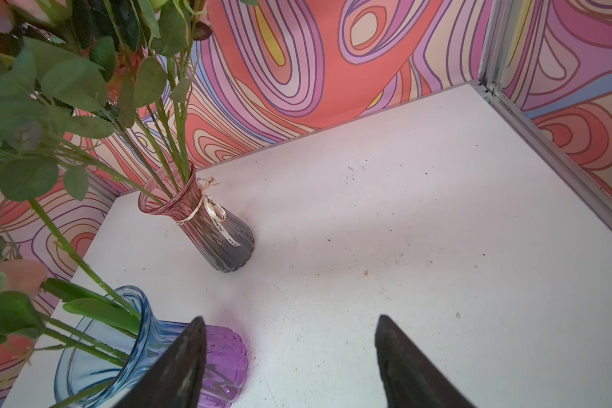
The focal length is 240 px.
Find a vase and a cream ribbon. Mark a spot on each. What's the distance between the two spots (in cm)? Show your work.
Vase: at (227, 252), depth: about 44.6 cm
Cream ribbon: at (215, 211), depth: about 40.0 cm
Gap across the image: about 7.6 cm
Depth gap = 44.6 - 40.0 = 4.6 cm
Straight-line distance = sqrt(gap across the image^2 + depth gap^2) = sqrt(7.6^2 + 4.6^2) = 8.9 cm
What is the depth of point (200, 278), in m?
0.514
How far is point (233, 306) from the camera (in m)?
0.448
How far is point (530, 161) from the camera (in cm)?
40.3
